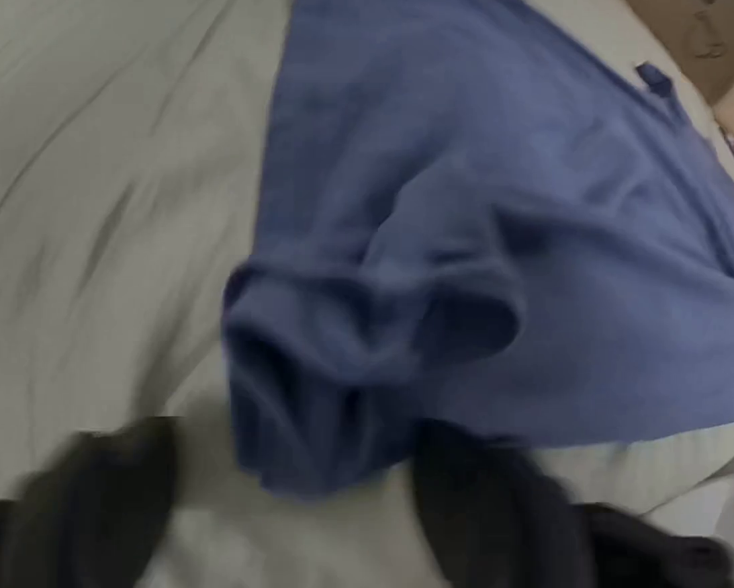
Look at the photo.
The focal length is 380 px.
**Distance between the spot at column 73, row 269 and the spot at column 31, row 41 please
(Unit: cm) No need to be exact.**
around 15 cm

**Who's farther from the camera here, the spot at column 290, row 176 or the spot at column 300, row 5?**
the spot at column 300, row 5

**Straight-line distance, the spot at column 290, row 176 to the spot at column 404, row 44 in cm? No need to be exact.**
around 14 cm

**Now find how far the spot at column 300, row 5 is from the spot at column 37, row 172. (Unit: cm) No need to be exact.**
around 17 cm

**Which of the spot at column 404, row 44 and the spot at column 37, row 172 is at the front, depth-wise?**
the spot at column 37, row 172

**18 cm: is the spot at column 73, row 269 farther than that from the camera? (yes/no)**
no

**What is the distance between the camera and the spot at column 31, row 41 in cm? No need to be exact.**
around 11 cm

